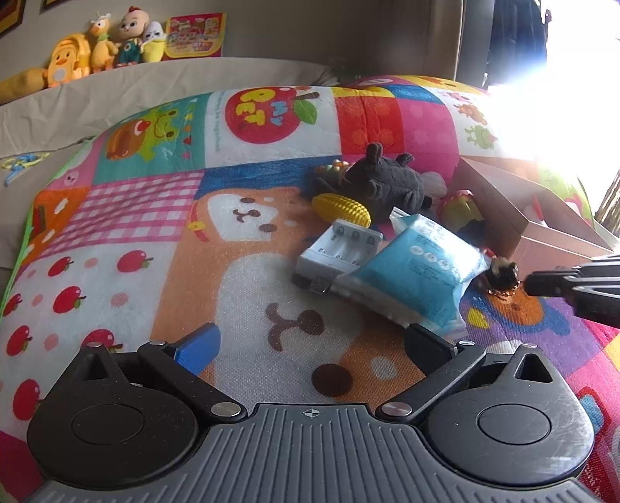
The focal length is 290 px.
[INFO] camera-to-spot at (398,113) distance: 40.0 cm.
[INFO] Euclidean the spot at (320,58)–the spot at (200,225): 108.2 cm.
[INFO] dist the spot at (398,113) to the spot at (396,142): 5.0 cm.
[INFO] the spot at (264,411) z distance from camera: 6.1 cm.
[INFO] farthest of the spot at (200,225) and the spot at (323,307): The spot at (200,225).
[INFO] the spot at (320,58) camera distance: 99.7 cm.
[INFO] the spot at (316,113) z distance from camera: 39.7 cm.
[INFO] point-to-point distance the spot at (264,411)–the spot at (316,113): 41.8 cm.
